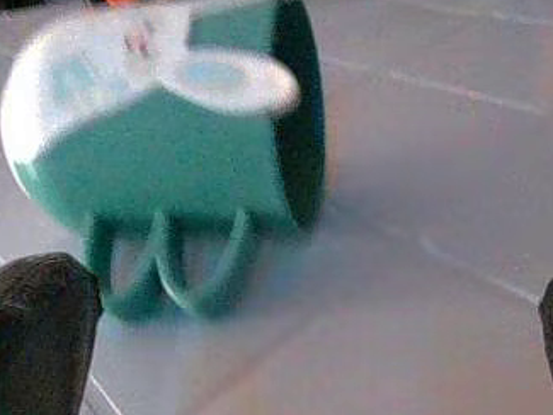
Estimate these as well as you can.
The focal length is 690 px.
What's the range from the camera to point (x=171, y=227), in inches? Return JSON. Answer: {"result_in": 8.7}
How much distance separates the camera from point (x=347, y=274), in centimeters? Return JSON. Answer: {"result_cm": 21.2}
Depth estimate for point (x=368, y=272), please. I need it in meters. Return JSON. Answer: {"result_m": 0.210}
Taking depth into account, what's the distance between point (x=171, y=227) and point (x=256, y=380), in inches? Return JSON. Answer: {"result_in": 2.5}
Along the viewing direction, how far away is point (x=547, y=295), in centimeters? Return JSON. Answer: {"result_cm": 10.1}
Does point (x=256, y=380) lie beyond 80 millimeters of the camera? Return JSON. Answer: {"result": true}
